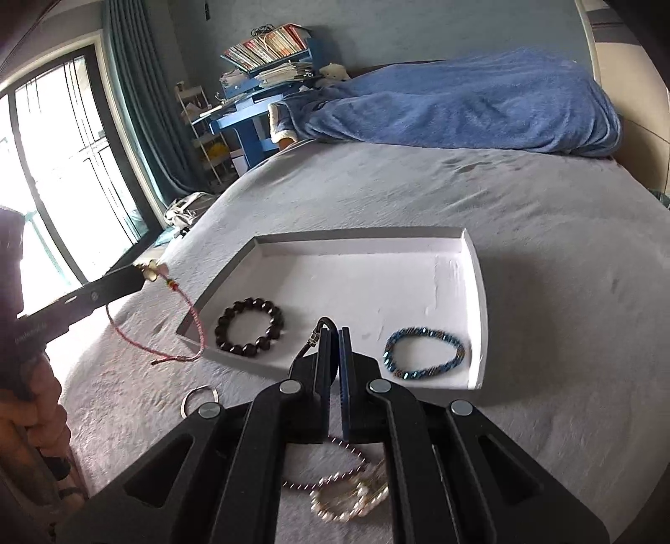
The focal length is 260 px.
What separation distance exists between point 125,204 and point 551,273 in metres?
2.319

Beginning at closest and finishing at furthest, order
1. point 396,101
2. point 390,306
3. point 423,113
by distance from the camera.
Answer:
point 390,306, point 423,113, point 396,101

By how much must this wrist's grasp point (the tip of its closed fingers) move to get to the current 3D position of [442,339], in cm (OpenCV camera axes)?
(9.3, 1.9, 7.1)

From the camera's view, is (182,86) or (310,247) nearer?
(310,247)

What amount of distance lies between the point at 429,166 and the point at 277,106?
27.50 inches

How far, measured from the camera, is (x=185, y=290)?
364mm

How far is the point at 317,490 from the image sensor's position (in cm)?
12.9

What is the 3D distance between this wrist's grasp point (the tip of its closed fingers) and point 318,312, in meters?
0.138

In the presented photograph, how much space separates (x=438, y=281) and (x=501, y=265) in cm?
8.7

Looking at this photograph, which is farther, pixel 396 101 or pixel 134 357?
pixel 396 101

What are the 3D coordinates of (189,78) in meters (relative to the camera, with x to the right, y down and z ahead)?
(-1.242, -1.710, 1.498)

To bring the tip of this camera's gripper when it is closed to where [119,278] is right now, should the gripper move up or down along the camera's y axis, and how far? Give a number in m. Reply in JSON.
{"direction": "up", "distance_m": 0.034}

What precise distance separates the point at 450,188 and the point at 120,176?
2156 mm

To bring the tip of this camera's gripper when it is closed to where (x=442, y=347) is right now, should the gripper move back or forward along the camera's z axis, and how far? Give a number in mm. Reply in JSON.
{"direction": "forward", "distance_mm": 67}

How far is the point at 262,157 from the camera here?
1.830 metres

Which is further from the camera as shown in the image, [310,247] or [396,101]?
[396,101]

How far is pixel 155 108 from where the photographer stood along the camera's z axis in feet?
4.205

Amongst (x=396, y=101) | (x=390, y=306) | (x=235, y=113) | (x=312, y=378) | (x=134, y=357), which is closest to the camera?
(x=312, y=378)

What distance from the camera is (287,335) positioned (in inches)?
9.90

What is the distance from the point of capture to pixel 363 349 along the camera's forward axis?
0.716 ft

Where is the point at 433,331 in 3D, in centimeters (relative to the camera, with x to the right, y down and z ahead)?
(8.7, 4.9, 20.6)

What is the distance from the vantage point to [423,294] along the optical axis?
247mm

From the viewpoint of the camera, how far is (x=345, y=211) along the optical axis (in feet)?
1.454

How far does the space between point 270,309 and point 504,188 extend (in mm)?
458

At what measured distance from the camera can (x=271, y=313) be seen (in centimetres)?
26.8

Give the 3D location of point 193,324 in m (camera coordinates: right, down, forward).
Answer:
(-0.159, 0.058, 0.262)

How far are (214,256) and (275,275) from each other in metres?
0.164
